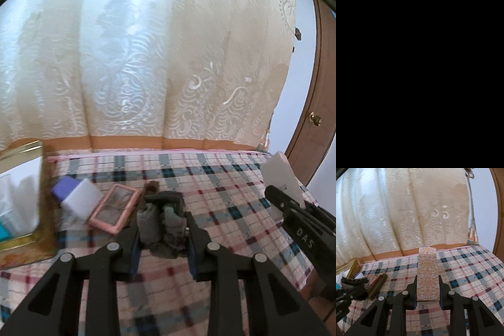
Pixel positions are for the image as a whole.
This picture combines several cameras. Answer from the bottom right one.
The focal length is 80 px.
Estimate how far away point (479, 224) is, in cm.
34.7
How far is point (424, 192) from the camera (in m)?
0.197
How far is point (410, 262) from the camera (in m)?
0.290
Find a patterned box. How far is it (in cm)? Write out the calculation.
Location: (428, 271)
Opposite edges: (417, 273), (438, 273)
Span in pixels = 438 - 417 = 21 px
Actual span ≈ 2.4 cm
Depth = focal length · actual span / span in pixels = 80 · 2.4 / 21 = 9.1 cm
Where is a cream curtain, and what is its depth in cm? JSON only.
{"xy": [400, 213], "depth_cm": 23.7}
